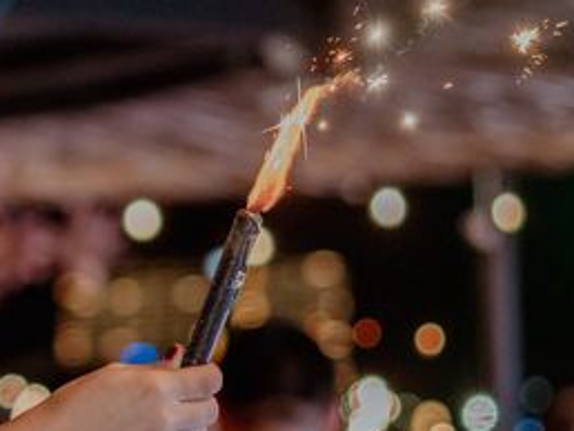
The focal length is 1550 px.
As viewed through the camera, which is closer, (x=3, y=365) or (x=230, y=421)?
(x=230, y=421)

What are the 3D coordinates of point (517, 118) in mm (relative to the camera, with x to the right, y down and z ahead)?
(1378, -578, 9549)

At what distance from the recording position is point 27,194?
13018mm

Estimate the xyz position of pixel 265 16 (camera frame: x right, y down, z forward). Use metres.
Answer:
(-0.09, -0.84, 6.62)

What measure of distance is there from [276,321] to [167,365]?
5.35 ft

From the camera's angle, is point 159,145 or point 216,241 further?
point 216,241

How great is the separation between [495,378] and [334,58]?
34.4 feet

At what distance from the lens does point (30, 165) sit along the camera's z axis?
1138 centimetres

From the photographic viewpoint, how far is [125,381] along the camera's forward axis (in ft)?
4.80

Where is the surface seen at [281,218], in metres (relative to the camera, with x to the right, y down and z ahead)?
(-0.07, 0.04, 18.76)

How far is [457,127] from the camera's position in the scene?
9.91 meters

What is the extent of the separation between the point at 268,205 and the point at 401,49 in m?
0.43

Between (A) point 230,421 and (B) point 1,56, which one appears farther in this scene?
(B) point 1,56

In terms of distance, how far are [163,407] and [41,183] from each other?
11.1 metres

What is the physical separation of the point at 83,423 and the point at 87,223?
1191cm

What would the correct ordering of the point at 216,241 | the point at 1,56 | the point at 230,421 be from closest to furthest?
the point at 230,421
the point at 1,56
the point at 216,241

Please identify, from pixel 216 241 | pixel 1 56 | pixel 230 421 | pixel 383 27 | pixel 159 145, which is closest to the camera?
pixel 383 27

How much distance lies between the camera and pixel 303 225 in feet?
65.1

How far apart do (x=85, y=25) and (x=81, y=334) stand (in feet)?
49.1

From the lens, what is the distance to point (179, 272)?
21487 mm

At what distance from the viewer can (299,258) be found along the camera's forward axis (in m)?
21.3

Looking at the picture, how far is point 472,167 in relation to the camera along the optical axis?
39.1 feet

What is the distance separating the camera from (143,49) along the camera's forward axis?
8042 millimetres
